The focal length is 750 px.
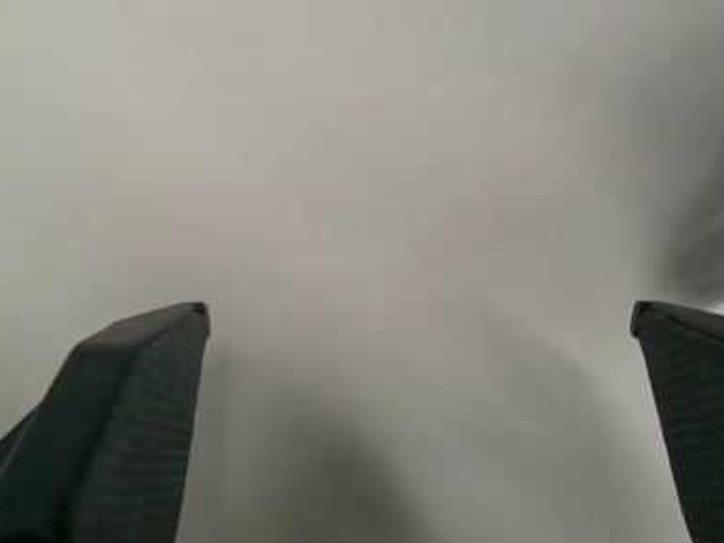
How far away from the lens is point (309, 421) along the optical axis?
0.351 feet

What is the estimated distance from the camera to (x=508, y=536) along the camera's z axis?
0.099 metres

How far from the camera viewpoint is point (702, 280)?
149mm

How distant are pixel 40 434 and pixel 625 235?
12.5 cm

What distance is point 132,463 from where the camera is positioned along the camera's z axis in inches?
2.81

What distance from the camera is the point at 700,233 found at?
159mm

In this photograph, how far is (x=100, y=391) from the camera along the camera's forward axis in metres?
0.069

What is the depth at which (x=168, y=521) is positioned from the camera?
79mm

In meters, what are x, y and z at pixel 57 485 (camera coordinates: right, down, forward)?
(-0.025, 0.018, 0.060)

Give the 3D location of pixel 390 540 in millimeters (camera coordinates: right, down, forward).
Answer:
(4, 36, 98)

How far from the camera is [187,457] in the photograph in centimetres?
9.1

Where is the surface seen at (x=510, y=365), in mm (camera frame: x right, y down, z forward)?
(23, 15, 117)

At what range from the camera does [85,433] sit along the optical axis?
65mm
